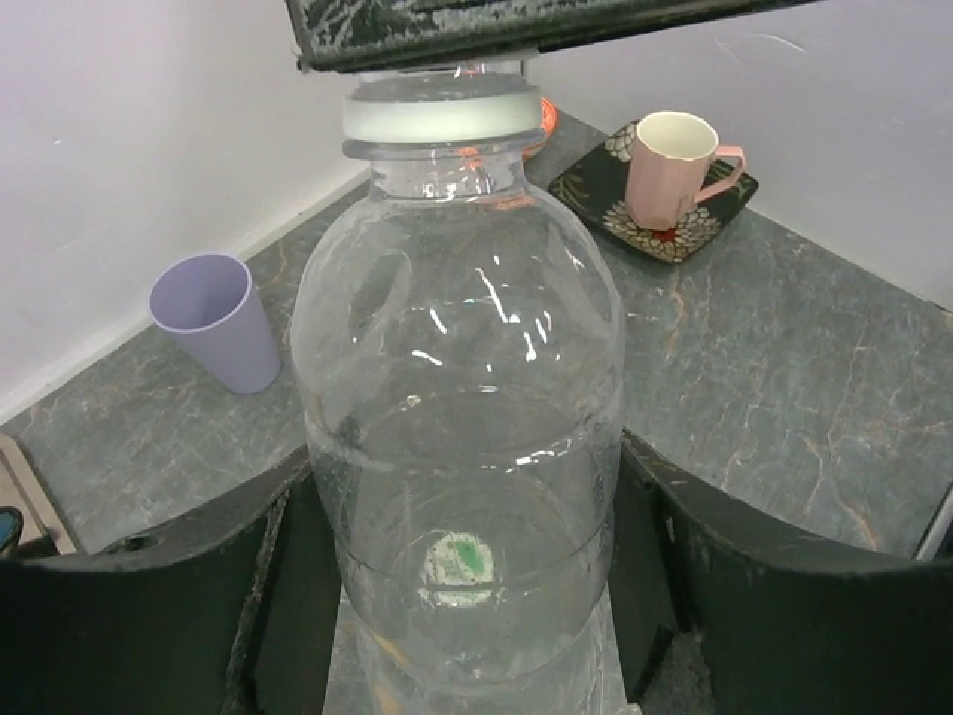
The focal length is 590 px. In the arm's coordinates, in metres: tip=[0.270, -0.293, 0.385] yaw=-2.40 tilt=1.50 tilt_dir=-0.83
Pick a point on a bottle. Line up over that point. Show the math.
Bottle: at (457, 323)
Where the gripper would land: (478, 432)
Offset right in the picture ≈ 0.000 m
Offset up in the picture ≈ -0.018 m (measured parallel to the ground, though from here the point appears above the landing spot)
Picture right, in the arm's axes = (cos(yaw), sin(yaw)) = (cos(-2.40), sin(-2.40)) = (-0.737, -0.675)
Picture up, in the arm's axes = (-sin(yaw), cos(yaw)) = (0.675, -0.737)
Move = offset right × picture right + offset up × picture up = 0.000 × (-0.737, -0.675) + (-0.018) × (0.675, -0.737) = (-0.012, 0.013) m
Goal = tip + move = (0.270, -0.293) + (-0.012, 0.013) = (0.258, -0.280) m
Distance to move = √((-0.012)² + 0.013²) = 0.018 m
Lined up to begin with (within 0.02 m)? 0.018 < 0.02, so yes
